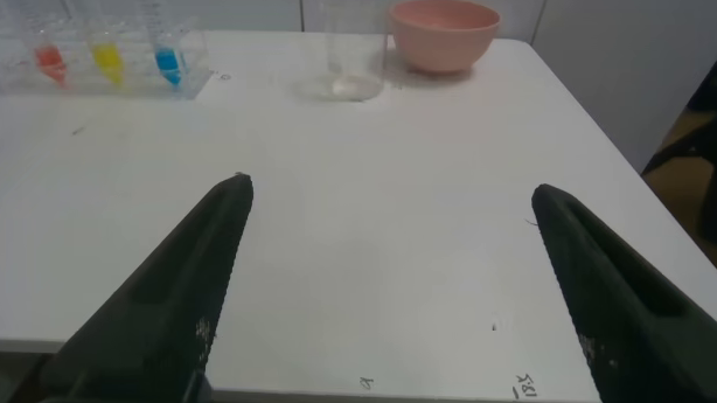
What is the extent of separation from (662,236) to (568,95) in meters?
0.253

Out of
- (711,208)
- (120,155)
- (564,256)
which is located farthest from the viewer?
(711,208)

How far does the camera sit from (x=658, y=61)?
708mm

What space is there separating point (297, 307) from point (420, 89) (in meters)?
0.351

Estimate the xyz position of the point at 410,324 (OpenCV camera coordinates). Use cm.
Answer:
(3.4, 7.9, 24.4)

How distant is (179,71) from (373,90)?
0.766 ft

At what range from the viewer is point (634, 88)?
0.742m

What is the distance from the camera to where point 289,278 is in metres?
0.269

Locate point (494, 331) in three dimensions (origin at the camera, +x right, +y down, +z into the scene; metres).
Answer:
(0.088, 0.083, 0.241)

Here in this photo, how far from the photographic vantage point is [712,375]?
0.063m

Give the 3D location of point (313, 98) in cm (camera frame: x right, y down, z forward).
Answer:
(-5.6, -12.7, 47.3)

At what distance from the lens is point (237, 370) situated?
0.718 ft

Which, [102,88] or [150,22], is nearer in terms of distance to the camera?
[150,22]

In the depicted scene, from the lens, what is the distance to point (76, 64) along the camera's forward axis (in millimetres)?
484

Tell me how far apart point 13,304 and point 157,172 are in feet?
0.491

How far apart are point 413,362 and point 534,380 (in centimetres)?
7.0

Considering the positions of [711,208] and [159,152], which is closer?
[159,152]

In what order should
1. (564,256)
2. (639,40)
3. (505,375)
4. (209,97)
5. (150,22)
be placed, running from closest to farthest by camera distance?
(564,256)
(505,375)
(150,22)
(209,97)
(639,40)

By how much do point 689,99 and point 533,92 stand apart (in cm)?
55.7

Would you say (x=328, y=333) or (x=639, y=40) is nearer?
(x=328, y=333)

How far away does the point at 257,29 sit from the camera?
65.4cm

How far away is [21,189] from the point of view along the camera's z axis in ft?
1.100

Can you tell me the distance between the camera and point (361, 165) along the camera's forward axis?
372 mm
